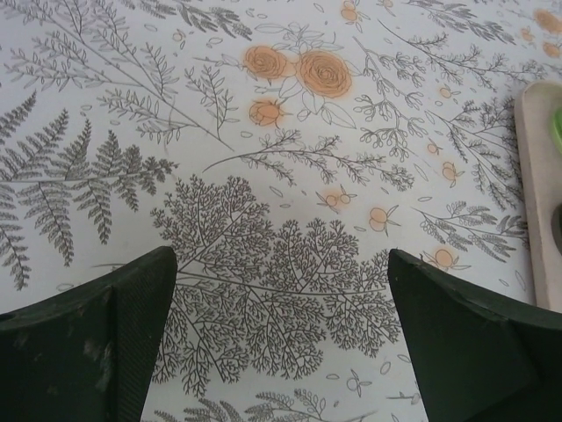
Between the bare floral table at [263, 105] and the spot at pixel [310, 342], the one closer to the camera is the spot at pixel [310, 342].
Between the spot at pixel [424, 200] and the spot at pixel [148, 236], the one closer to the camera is the spot at pixel [148, 236].
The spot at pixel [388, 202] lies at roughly 21.1 cm from the camera.
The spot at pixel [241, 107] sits 20.8 cm from the camera.
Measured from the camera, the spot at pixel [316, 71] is 23.3 cm away.
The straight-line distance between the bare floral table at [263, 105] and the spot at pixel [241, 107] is 1.5 cm.
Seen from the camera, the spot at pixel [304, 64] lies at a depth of 23.2 cm.
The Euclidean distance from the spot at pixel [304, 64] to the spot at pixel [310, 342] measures 17.6 cm.
